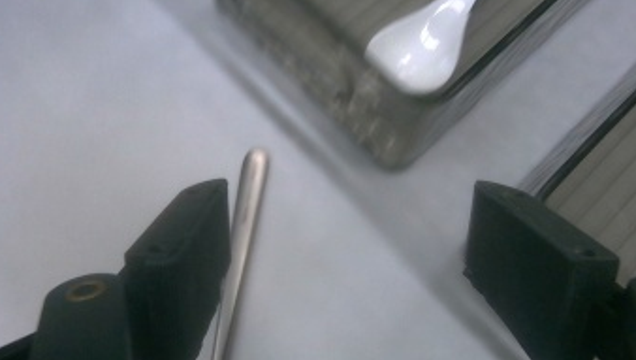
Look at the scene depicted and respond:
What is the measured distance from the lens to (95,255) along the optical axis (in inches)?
7.78

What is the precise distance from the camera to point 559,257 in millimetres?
69

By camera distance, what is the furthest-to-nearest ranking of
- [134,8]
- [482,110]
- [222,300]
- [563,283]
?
1. [134,8]
2. [482,110]
3. [222,300]
4. [563,283]

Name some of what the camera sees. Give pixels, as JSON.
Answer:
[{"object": "fork handle", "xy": [238, 244]}]

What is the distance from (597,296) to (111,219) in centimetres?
20.1

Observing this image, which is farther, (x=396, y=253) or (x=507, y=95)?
(x=507, y=95)

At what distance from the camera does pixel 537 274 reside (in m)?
0.075

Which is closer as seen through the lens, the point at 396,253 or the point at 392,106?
the point at 392,106

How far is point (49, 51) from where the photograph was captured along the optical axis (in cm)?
23.3

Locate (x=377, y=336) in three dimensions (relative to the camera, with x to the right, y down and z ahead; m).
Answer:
(0.026, 0.070, 0.184)

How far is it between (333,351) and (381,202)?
0.072m

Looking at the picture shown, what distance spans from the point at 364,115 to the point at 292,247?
0.071 meters

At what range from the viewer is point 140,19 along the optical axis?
0.238 m

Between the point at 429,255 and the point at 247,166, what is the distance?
99 millimetres

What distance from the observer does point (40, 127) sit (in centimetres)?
21.9

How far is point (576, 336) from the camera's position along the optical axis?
7.0 cm

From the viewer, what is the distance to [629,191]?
0.200 m

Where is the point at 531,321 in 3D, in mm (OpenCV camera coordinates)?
(40, 27, 77)
